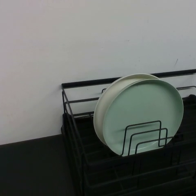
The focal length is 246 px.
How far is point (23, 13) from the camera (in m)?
0.531
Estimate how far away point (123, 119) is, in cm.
55.1
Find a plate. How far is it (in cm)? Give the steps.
Location: (143, 108)
Opposite edges: (103, 131), (180, 97)
Span in the image = √((180 − 103)² + (131 − 97)²) = 84 px
Actual span ≈ 19.2 cm
Depth = focal length × actual span ÷ span in the image = 246 × 19.2 ÷ 84 = 56.2 cm
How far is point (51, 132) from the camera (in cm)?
70.7
